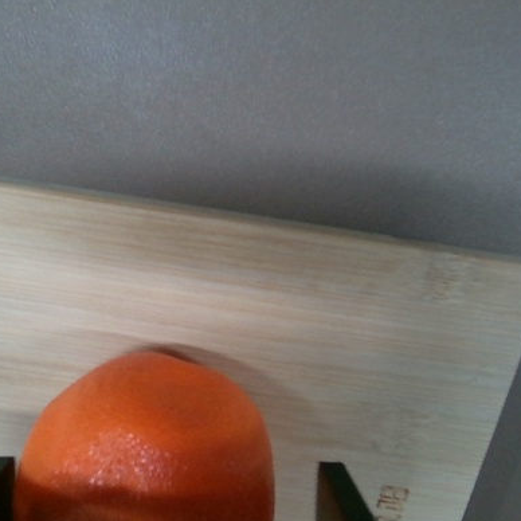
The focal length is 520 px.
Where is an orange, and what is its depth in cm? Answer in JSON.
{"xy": [144, 481], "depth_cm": 12.4}
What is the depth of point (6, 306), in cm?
16.8
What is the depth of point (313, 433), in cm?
17.8
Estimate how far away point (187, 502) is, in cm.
12.4
